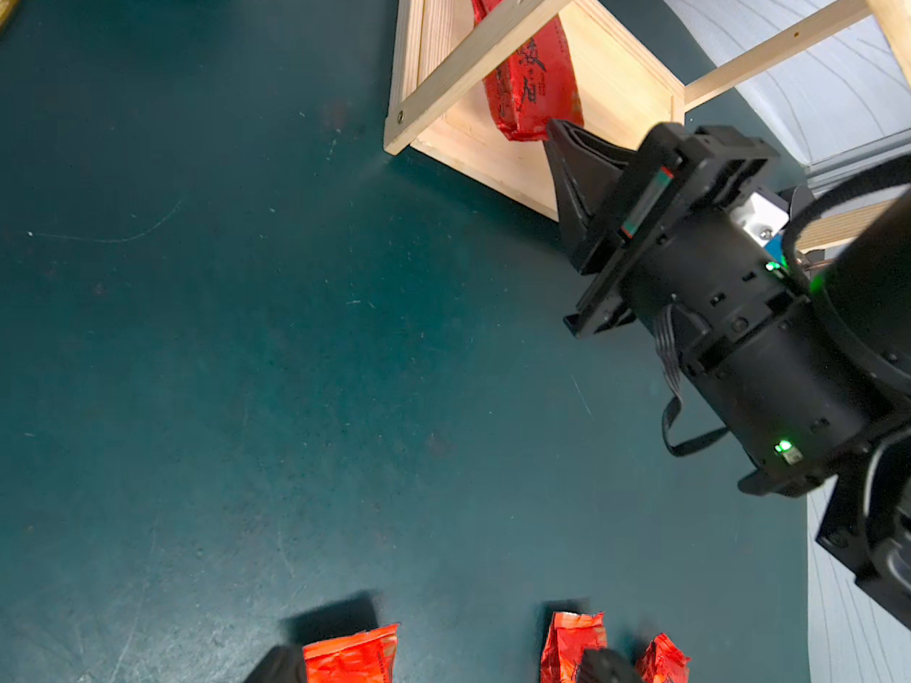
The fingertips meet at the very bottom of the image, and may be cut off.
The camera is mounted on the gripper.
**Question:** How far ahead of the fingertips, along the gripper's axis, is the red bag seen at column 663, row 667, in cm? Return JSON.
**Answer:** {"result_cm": 19.8}

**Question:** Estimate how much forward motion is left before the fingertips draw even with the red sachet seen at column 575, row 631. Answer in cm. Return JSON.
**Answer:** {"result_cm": 18.0}

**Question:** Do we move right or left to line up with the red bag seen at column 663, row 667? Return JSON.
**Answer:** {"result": "right"}

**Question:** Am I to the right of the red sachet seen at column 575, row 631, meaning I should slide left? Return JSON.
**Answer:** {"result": false}

